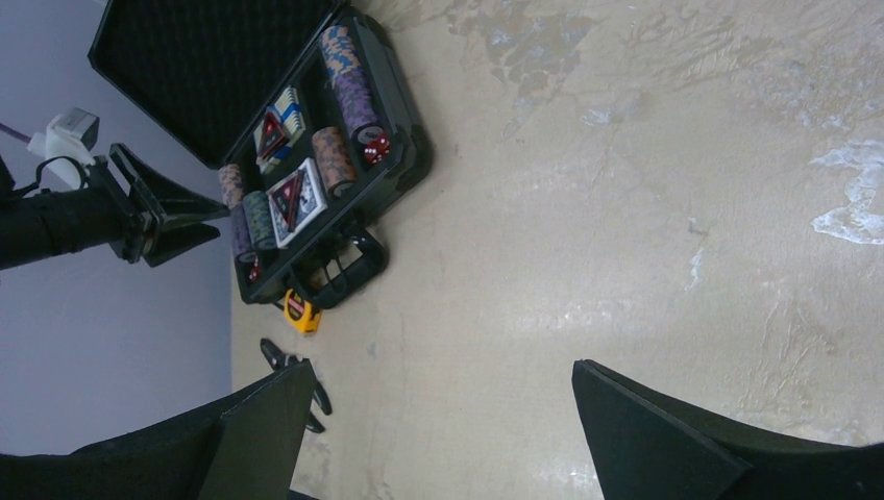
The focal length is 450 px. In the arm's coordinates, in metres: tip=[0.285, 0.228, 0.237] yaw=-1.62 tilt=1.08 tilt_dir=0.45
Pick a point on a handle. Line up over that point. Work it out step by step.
Handle: at (369, 265)
Going straight down, the gripper lands at: (659, 341)
Gap right in the image ≈ -0.277 m
Gap up in the image ≈ 0.075 m
Image right, in the arm's axes = (cos(yaw), sin(yaw)) = (cos(-1.62), sin(-1.62)) = (-0.049, -0.999)
Image up, in the arm's axes = (-sin(yaw), cos(yaw)) = (0.999, -0.049)
Move = gap right · image right + gap up · image up = -0.277 · (-0.049, -0.999) + 0.075 · (0.999, -0.049) = (0.088, 0.273) m
New position = tip + move = (0.285, 0.228) + (0.088, 0.273) = (0.373, 0.501) m
Distance to move = √(0.088² + 0.273²) = 0.287 m
Lined up already (within 0.02 m)? 0.287 ≥ 0.02, so no
